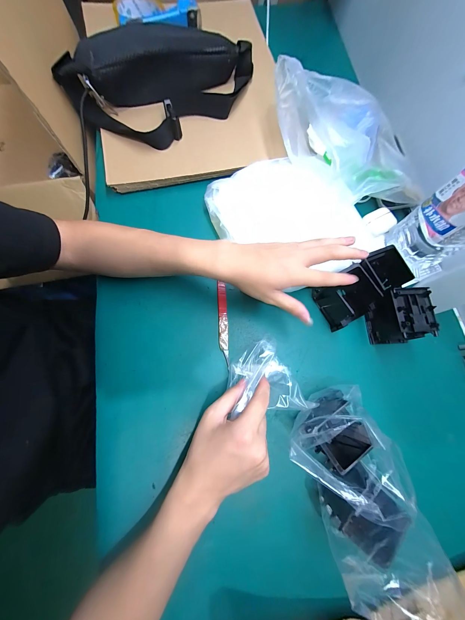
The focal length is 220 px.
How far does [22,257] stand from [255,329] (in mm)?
310

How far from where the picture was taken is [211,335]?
0.360 meters

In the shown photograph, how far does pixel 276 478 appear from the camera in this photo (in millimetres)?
309

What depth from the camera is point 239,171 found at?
39.3 cm

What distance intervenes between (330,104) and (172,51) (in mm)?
288

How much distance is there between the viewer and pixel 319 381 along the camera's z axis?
0.339 meters

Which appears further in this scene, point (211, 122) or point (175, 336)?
point (211, 122)

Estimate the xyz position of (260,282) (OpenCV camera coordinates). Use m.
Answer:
(0.034, -0.033, 0.276)

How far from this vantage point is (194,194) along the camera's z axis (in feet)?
1.324

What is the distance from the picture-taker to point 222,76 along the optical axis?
0.447 m

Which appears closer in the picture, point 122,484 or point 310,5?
point 122,484

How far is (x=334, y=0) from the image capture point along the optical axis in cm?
52.2

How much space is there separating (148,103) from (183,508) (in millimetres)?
645

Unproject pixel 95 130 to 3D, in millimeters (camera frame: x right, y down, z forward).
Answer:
(-256, -334, 418)

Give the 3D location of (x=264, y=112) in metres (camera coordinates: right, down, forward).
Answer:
(0.065, -0.394, 0.448)

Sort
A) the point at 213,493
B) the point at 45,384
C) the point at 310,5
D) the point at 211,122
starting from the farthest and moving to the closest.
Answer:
1. the point at 310,5
2. the point at 211,122
3. the point at 45,384
4. the point at 213,493

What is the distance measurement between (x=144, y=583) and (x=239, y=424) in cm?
16.6

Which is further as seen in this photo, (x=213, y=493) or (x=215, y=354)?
(x=215, y=354)

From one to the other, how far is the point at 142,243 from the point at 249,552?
0.426 m

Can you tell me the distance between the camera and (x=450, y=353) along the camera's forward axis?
14.35 inches

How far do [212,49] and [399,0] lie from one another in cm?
45.2

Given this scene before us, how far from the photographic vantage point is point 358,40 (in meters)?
0.556

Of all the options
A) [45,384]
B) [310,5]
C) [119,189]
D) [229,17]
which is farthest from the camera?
[310,5]
